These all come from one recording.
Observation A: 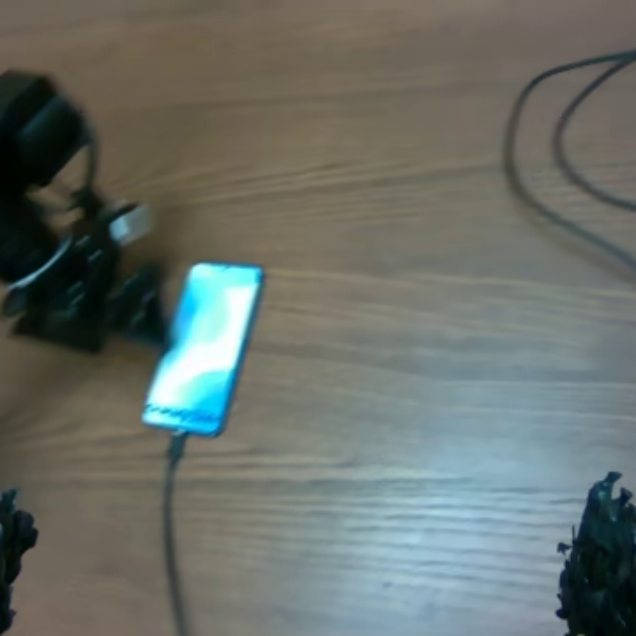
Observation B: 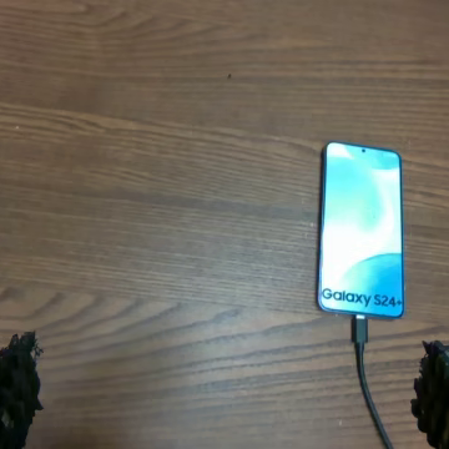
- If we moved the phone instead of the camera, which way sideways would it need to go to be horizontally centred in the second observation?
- Left
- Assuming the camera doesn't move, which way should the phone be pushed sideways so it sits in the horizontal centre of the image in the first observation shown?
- Right
